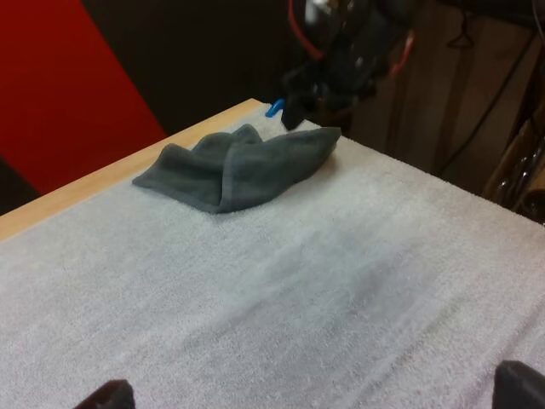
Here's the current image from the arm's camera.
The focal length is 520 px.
Input: So how far away from us is the crumpled towel @ x=239, y=166 in this picture?
[a] 22.6 in
[b] 16.0 in
[c] 32.1 in
[d] 45.4 in
Output: [a]
Input: What does the crumpled towel @ x=239, y=166 measure lengthwise?
[a] 17.5 in
[b] 8.9 in
Output: [b]
